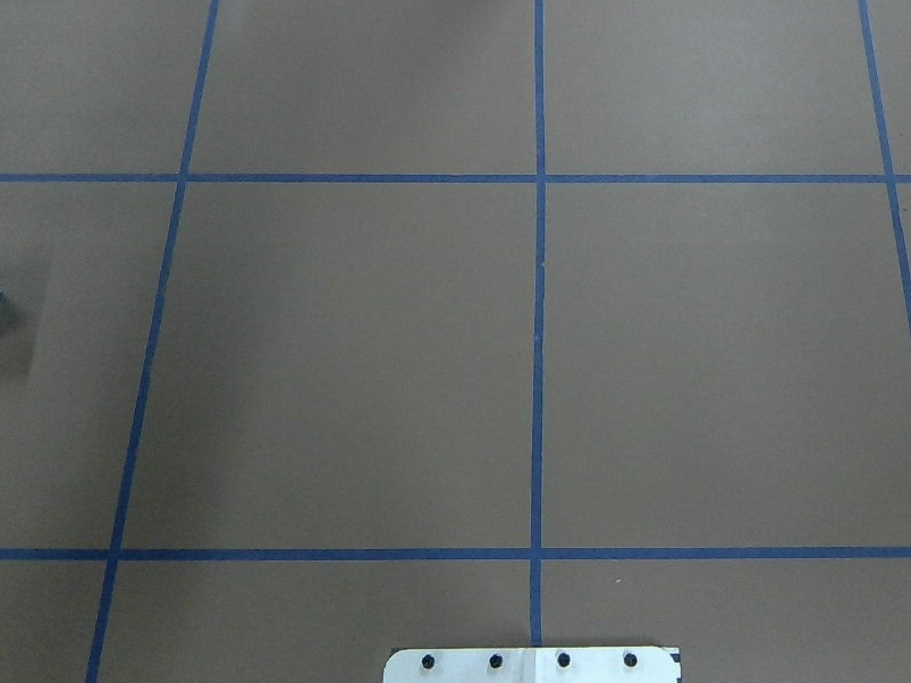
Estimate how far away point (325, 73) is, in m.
0.945
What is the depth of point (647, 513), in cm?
77.0
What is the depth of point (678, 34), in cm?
97.6
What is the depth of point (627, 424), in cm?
80.3
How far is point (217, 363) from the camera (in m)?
0.820
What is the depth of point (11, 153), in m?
0.899
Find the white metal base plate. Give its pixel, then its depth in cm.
(539, 665), 70.5 cm
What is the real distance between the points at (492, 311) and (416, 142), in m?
0.229
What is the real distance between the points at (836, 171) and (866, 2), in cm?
24.7
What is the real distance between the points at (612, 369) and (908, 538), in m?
0.330
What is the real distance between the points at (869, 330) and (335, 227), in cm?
59.6
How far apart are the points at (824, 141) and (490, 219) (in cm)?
40.3
